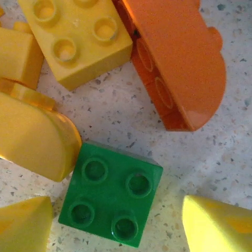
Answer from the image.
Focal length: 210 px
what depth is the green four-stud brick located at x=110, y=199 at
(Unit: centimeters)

~7 centimeters

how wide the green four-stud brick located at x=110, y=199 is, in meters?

~0.03 meters

